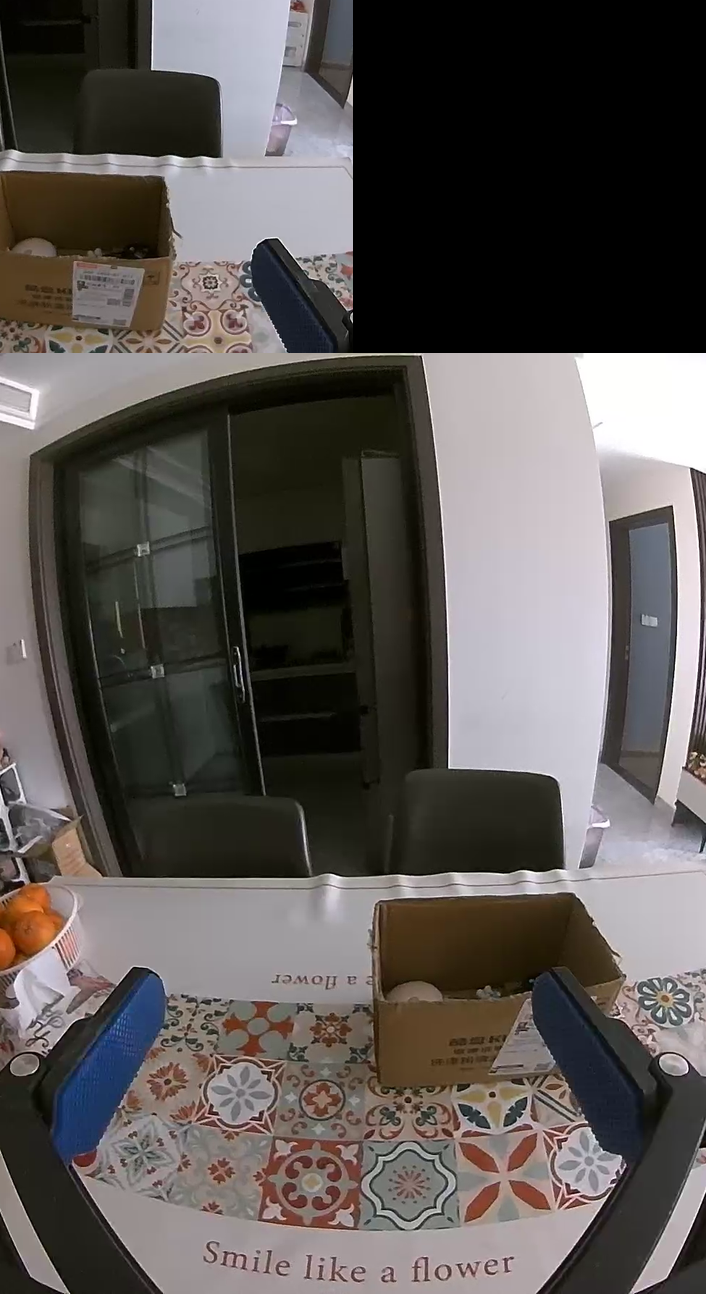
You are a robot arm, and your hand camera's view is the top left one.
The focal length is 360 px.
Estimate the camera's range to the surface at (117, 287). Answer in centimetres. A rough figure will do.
Approximately 39 centimetres.

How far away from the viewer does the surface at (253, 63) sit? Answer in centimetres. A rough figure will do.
Approximately 156 centimetres.

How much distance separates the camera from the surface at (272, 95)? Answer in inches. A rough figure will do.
Approximately 66 inches.

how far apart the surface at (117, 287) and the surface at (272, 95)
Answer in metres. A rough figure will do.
Approximately 1.47 metres.

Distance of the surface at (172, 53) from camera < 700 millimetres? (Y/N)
N.

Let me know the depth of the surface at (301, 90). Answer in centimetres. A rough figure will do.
Approximately 320 centimetres.

